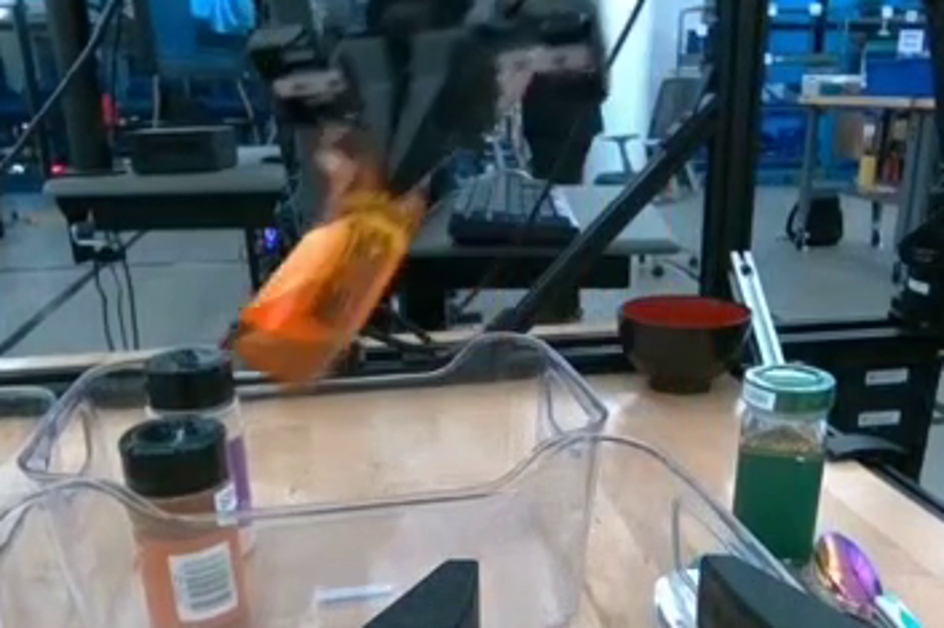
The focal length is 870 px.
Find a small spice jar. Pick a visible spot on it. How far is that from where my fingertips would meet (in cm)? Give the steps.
Where the fingertips would meet: at (582, 584), depth ≈ 11.0 cm
Small spice jar: at (169, 447), depth ≈ 36.4 cm
Ahead = object depth - fingertip depth = 36.4 - 11.0 = 25.4 cm
Right of the fingertips ≈ -15.0 cm
Down from the fingertips ≈ -1.3 cm
Straight-line distance = sqrt(ahead^2 + right^2 + down^2) = sqrt(25.4^2 + (-15.0)^2 + (-1.3)^2) = 29.5 cm
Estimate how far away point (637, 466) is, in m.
0.606
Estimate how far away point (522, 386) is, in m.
0.779
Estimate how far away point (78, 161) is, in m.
1.101
